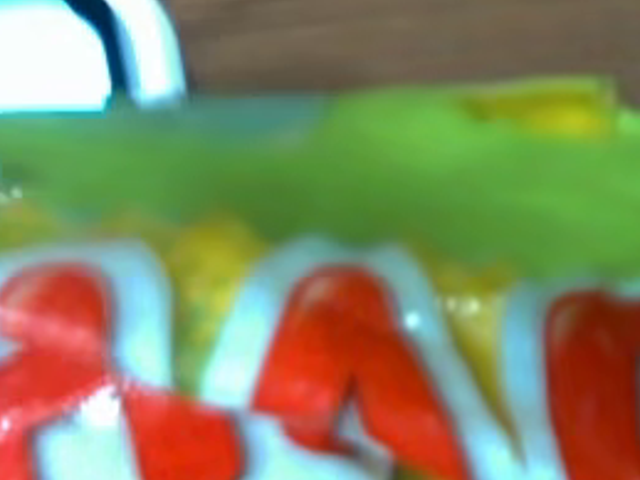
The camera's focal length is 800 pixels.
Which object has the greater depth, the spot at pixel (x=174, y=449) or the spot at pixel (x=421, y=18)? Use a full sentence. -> Of the spot at pixel (x=174, y=449) and the spot at pixel (x=421, y=18), the one sitting further away is the spot at pixel (x=421, y=18).
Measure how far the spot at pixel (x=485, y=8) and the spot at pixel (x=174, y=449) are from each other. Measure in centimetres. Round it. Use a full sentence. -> The actual distance between the spot at pixel (x=485, y=8) and the spot at pixel (x=174, y=449) is close to 24 cm.
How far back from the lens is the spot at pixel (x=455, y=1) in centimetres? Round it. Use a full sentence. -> The spot at pixel (x=455, y=1) lies at roughly 28 cm from the camera.
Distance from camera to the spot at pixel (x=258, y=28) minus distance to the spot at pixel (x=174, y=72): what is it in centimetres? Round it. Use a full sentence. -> The camera's distance to the spot at pixel (x=258, y=28) is greater than its distance to the spot at pixel (x=174, y=72) by 9 cm.
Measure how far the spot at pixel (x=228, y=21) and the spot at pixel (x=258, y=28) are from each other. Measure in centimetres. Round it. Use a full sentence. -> The estimated distance from the spot at pixel (x=258, y=28) to the spot at pixel (x=228, y=21) is 1 cm.
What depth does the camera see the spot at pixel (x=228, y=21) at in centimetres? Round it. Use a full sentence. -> The photo places the spot at pixel (x=228, y=21) at a depth of 28 cm.
